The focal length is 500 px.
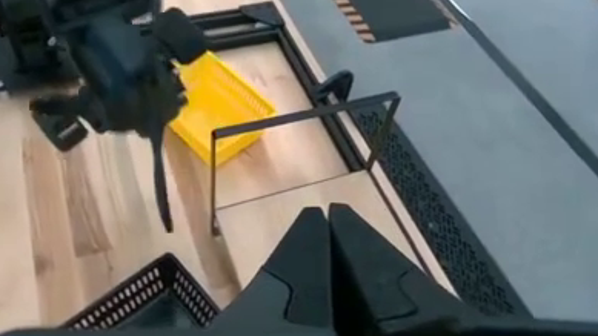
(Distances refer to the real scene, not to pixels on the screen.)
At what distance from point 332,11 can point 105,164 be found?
1.83m

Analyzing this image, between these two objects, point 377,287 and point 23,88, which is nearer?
point 377,287

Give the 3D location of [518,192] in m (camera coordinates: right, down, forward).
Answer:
(0.776, 0.085, 1.813)

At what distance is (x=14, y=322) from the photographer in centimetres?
50.3

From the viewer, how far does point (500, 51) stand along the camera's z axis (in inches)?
90.03

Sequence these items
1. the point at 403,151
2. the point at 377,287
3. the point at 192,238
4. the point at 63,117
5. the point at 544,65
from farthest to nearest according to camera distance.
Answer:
the point at 544,65, the point at 403,151, the point at 192,238, the point at 63,117, the point at 377,287

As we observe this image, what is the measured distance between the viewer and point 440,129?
1932mm

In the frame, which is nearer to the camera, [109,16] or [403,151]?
[109,16]

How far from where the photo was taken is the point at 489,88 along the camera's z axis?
2.12 m

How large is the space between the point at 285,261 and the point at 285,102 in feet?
2.21

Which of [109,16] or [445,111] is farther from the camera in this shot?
[445,111]

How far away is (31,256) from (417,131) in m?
1.57

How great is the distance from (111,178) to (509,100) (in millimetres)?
1869

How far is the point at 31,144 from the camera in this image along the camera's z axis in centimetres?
63.0

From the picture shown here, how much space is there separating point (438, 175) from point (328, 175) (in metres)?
1.21

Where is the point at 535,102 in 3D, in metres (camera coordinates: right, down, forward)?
(0.984, -0.278, 2.116)

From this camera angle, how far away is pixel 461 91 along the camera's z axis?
2.08 m

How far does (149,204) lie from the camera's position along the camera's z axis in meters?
0.61

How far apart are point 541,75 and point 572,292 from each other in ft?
3.37

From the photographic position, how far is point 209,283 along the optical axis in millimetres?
562

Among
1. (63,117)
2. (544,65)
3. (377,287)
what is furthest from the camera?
(544,65)

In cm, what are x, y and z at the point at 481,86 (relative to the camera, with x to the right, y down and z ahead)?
(76.6, -34.5, 212.2)

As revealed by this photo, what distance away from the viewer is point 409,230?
24.48 inches
